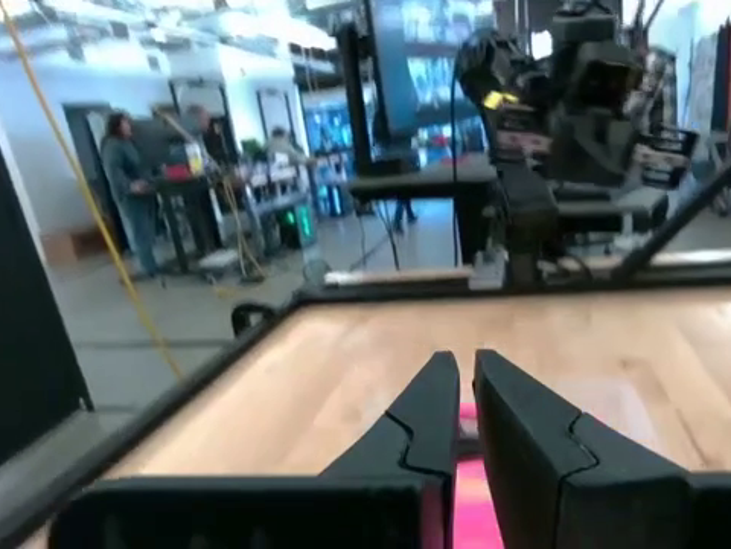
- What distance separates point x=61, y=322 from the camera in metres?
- 2.32 m
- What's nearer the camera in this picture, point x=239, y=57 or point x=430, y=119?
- point x=430, y=119
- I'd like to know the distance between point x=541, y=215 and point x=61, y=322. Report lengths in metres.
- 2.30 m
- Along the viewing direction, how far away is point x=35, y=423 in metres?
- 2.15 m
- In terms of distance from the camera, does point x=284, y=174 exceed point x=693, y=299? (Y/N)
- Y
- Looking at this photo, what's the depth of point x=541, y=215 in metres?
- 0.68 m
